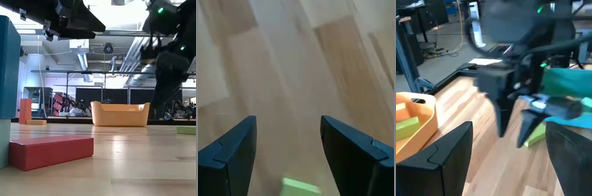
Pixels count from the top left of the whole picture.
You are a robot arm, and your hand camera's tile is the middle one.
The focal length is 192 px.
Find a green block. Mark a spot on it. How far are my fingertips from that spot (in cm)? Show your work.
Where the fingertips would meet: pixel (291, 123), depth ≈ 10.9 cm
Green block: pixel (300, 186), depth ≈ 14.7 cm
Ahead = object depth − fingertip depth = 14.7 − 10.9 = 3.8 cm
Right of the fingertips ≈ 1.1 cm
Down from the fingertips ≈ 5.6 cm
Straight-line distance = √(ahead² + right² + down²) = √(3.8² + 1.1² + 5.6²) = 6.9 cm
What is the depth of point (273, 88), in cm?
16.6
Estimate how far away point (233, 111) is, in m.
0.17
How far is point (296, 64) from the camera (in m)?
0.17
